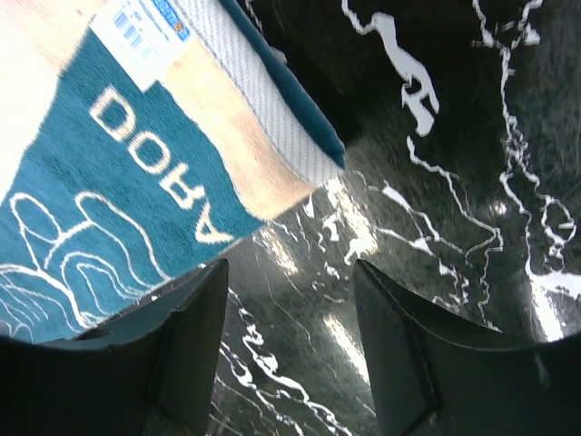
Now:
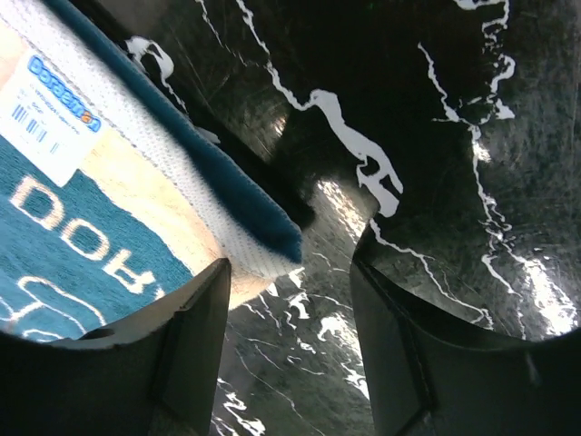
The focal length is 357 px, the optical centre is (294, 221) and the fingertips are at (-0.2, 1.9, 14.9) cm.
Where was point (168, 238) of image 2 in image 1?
[223, 151]
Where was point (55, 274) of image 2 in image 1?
[112, 190]
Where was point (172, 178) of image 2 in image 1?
[242, 88]
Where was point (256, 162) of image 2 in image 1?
[316, 81]
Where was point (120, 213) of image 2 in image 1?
[188, 124]
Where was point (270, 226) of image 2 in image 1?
[321, 140]
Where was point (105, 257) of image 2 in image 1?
[165, 170]
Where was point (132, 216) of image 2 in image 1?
[199, 128]
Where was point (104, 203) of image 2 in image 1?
[176, 114]
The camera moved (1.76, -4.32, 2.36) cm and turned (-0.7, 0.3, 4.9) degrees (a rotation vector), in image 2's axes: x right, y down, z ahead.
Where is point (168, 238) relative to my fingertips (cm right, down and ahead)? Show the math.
In image 1: (223, 151)
Lens distortion: small
Without the rotation = (223, 151) rotated by (0.7, -0.3, -4.9) degrees = (215, 153)
Parallax in y = 153 - 238 = -85 px
Pixels from centre = 153 - 221 = -68 px
Depth = (focal length * move down - pixels from centre * move ahead) / parallax = (357 * (-4.32) - (-68) * 2.36) / (-85) = (-1542.24 - (-160.48)) / (-85) = -1381.76 / (-85) = 16.3 cm
Right of the camera = (x - centre x) * depth / focal length = (168 - 294) * 16.3 / 357 = -5.8 cm
Down from the camera = (y - centre y) * depth / focal length = (238 - 221) * 16.3 / 357 = 0.8 cm
Offset = (right, down, depth) - fingertips = (-5.8, 0.8, 16.3) - (-0.2, 1.9, 14.9) = (-5.6, -1.1, 1.4) cm
Would the fingertips close on that exact spot? no
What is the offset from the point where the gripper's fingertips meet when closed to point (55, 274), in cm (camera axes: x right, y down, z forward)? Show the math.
In image 1: (112, 190)
Lens distortion: small
Without the rotation = (112, 190) rotated by (0.7, -0.3, -4.9) degrees = (107, 201)
Parallax in y = 201 - 274 = -73 px
Pixels from centre = 201 - 221 = -20 px
Depth = (focal length * move down - pixels from centre * move ahead) / parallax = (357 * (-4.32) - (-20) * 2.36) / (-73) = (-1542.24 - (-47.2)) / (-73) = -1495.04 / (-73) = 20.5 cm
Right of the camera ~ -13.9 cm
Down from the camera ~ 3.1 cm
Offset = (right, down, depth) - fingertips = (-13.9, 3.1, 20.5) - (-0.2, 1.9, 14.9) = (-13.7, 1.2, 5.6) cm
Would the fingertips close on that exact spot? no
